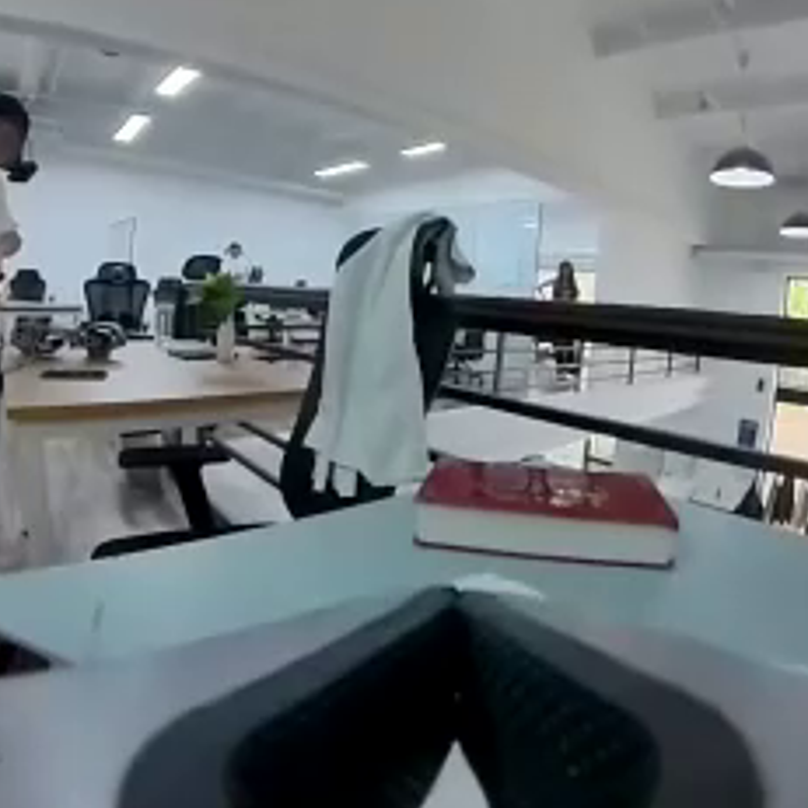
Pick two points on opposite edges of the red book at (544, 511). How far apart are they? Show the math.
True size ≈ 26.8 cm
Opposite edges: (417, 501), (675, 522)
Size in pixels = √((675 - 417)² + (522 - 501)²) = 259 px
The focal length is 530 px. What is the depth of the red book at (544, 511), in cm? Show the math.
Distance from the camera = focal length · true size / size in pixels = 530 · 26.8 / 259 = 54.8 cm
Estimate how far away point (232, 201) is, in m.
5.773
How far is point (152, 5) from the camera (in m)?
2.183
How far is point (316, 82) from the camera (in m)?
2.926
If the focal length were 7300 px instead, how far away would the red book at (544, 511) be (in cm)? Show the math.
Distance from the camera = focal length · true size / size in pixels = 7300 · 26.8 / 259 = 755.4 cm
